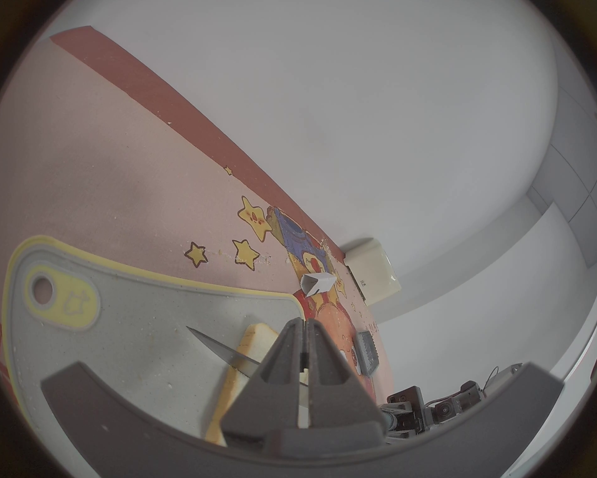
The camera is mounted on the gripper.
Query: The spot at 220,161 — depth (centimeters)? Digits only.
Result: 21.1
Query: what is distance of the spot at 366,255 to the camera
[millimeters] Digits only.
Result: 606
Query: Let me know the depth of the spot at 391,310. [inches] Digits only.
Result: 48.7
